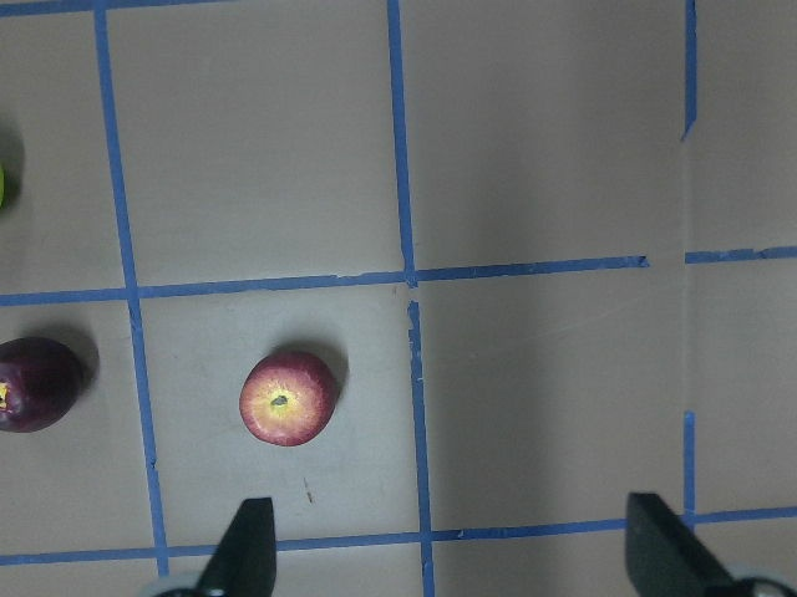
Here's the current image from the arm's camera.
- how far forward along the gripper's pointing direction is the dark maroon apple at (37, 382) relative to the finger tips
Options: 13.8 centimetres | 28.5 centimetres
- 28.5 centimetres
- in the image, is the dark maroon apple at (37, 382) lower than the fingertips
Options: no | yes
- no
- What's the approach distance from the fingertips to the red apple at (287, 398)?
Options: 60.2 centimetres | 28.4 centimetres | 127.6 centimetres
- 28.4 centimetres
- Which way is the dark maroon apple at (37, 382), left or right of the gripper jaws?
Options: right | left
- left
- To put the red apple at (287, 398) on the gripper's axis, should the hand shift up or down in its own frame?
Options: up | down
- down
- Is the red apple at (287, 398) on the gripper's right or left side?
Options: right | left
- left
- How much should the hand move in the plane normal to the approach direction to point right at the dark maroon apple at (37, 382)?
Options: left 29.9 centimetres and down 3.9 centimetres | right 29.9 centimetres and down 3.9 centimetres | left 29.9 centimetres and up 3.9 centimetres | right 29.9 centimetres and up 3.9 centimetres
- left 29.9 centimetres and down 3.9 centimetres
